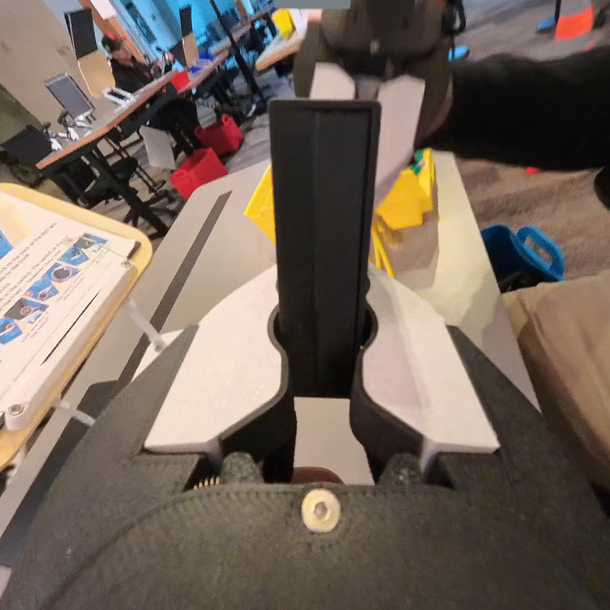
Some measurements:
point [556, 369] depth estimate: 31 centimeters.
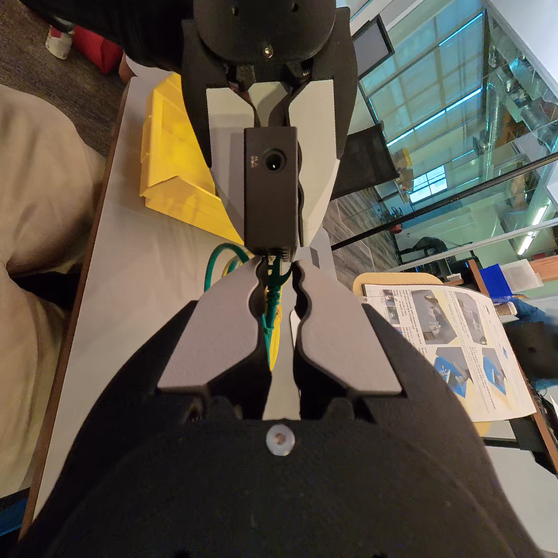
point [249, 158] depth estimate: 10 centimeters.
